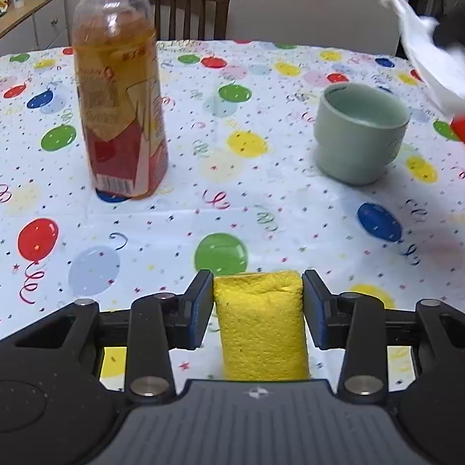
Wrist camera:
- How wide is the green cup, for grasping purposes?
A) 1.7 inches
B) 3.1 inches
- B
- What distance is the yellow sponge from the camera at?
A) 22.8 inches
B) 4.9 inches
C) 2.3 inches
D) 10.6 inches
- B
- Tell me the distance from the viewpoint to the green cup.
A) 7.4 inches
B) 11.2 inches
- B
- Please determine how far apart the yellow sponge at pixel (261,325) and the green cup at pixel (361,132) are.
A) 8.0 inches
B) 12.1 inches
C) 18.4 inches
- A
